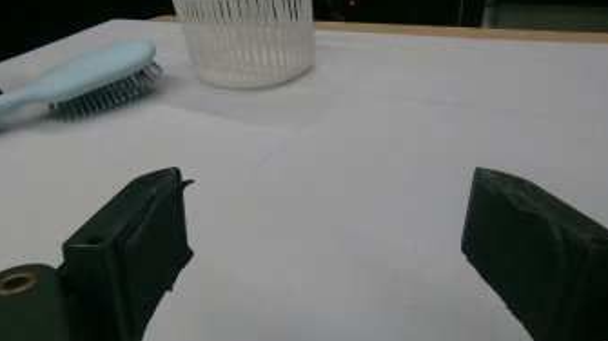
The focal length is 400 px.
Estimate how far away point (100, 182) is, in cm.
26.8
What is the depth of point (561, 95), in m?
0.29
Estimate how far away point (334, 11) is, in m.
1.92
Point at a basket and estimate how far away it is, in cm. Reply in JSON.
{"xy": [242, 2], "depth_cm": 30.7}
